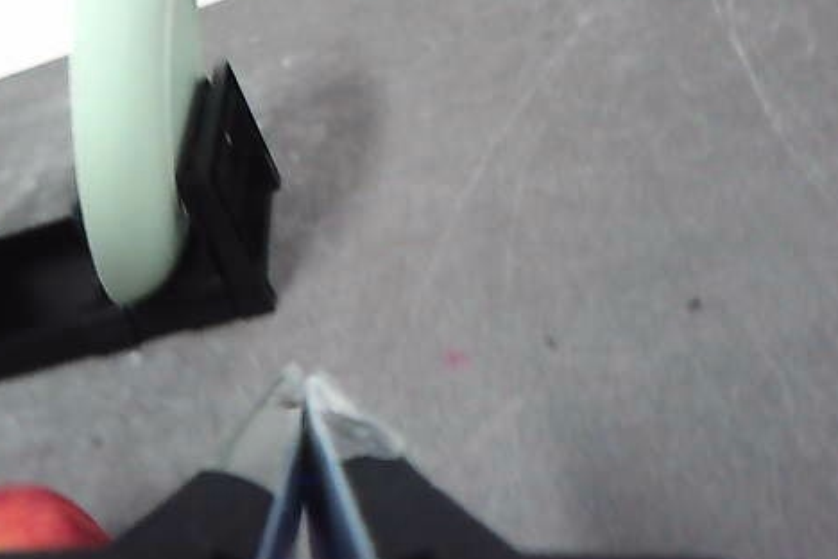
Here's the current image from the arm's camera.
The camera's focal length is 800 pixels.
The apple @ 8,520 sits 16.1 centimeters from the gripper's fingertips.
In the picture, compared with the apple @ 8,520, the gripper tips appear higher.
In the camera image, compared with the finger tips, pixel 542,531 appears lower.
